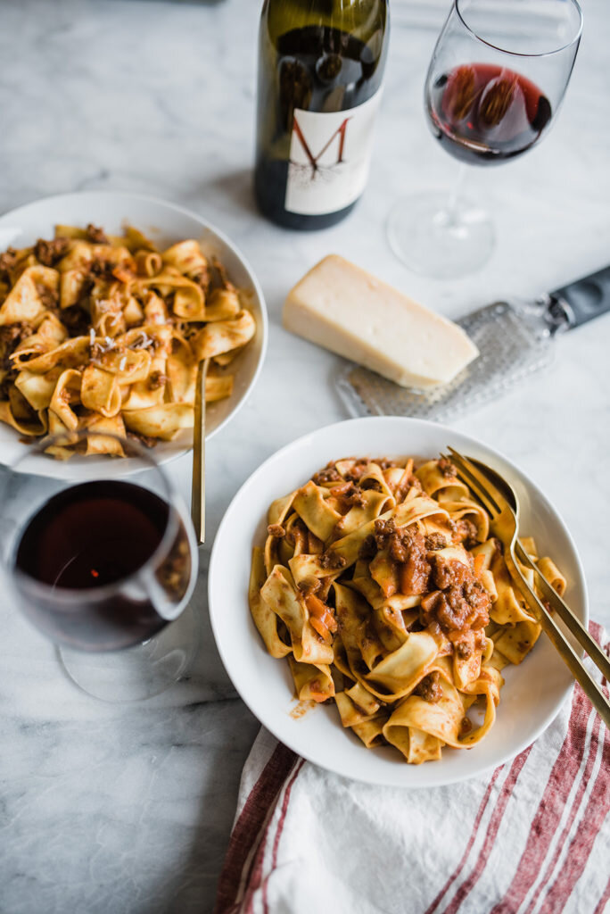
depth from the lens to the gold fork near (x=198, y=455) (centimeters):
73.4
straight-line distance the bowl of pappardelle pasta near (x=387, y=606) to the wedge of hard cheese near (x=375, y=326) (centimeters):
22.1
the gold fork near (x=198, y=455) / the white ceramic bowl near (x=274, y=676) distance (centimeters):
14.4
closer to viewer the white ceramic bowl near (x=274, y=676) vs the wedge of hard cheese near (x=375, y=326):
white ceramic bowl
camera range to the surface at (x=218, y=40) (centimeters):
95.9
